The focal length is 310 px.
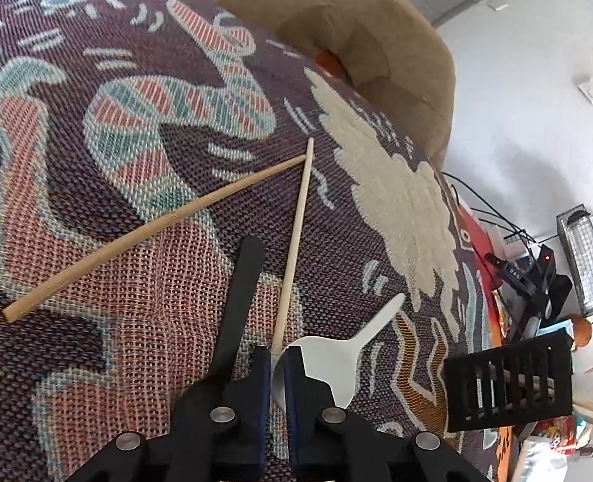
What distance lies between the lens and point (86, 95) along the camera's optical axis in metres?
0.117

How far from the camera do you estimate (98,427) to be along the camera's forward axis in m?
0.072

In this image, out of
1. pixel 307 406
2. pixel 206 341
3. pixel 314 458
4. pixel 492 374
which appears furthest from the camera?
pixel 492 374

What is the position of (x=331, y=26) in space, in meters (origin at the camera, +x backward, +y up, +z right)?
(-0.413, 0.359, 0.065)

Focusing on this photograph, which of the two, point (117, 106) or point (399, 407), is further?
point (399, 407)

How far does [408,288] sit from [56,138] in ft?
0.839

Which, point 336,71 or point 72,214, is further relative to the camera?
point 336,71

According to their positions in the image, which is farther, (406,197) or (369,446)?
(406,197)

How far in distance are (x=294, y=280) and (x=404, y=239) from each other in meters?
0.147

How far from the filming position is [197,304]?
0.388 ft

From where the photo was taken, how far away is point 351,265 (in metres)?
0.197

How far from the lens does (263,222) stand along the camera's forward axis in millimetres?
161

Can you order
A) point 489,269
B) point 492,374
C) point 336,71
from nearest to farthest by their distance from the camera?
point 492,374 < point 336,71 < point 489,269

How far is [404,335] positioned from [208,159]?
0.179 metres

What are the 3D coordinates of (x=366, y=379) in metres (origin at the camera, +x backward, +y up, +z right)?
(-0.165, -0.081, 0.043)

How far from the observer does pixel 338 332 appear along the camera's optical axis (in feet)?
0.544

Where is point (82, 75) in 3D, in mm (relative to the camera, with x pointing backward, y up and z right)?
(-119, 96, -113)

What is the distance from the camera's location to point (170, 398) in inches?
3.70

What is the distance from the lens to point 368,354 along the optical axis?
0.174 m

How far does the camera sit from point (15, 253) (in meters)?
0.075

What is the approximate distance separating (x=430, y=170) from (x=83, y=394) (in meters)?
0.476

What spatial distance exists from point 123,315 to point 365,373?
0.136 meters

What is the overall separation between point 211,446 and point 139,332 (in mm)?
56
